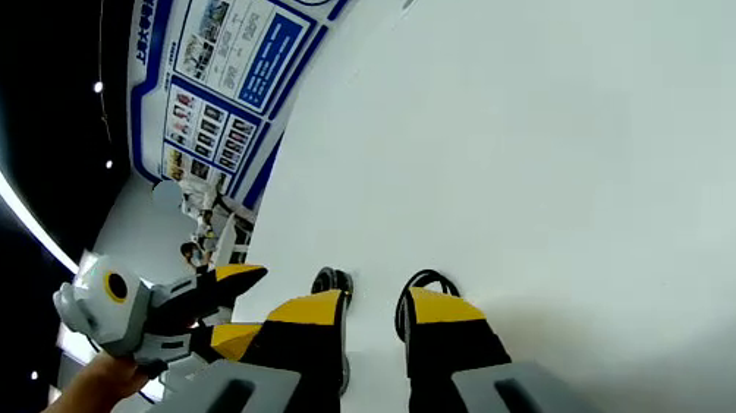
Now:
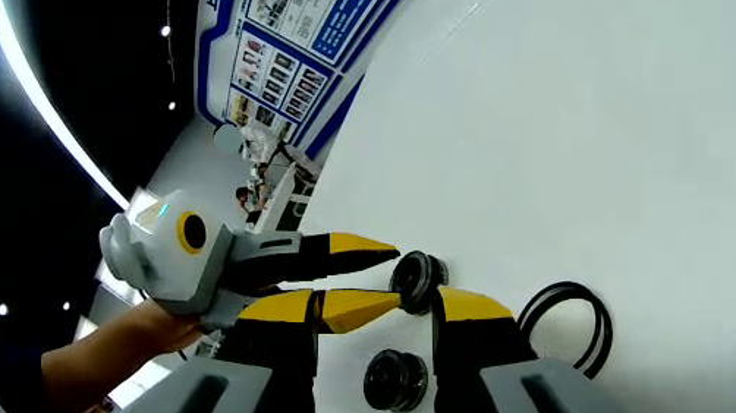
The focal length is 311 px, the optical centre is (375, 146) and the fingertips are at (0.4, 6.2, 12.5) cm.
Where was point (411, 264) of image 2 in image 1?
[323, 279]
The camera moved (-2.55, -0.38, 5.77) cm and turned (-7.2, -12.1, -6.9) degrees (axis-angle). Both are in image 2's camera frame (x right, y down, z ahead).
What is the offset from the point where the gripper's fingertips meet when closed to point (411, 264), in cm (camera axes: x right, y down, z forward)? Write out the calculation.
Same point in image 1: (323, 279)
Lens distortion: too large to triangulate
Depth by eye ≈ 19.4 cm
Right of the camera ≈ 2.4 cm
Down from the camera ≈ 7.8 cm
Offset = (right, down, depth) − fingertips = (2.4, 7.8, 19.4) − (0.4, 6.2, 12.5) = (2.0, 1.6, 6.9) cm
Would the fingertips close on that exact spot? no
